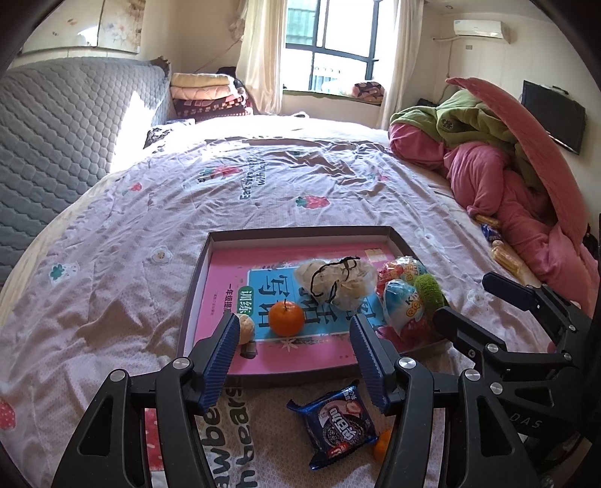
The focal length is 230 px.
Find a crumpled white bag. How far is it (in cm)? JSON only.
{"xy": [338, 280], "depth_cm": 22.5}
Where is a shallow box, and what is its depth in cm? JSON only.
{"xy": [301, 235], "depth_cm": 36.2}
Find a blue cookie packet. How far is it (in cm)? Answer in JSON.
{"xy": [340, 426], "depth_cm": 15.2}
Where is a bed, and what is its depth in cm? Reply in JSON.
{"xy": [263, 176], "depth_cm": 55.5}
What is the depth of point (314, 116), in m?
2.428
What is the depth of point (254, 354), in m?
0.221
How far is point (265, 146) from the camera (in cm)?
76.7
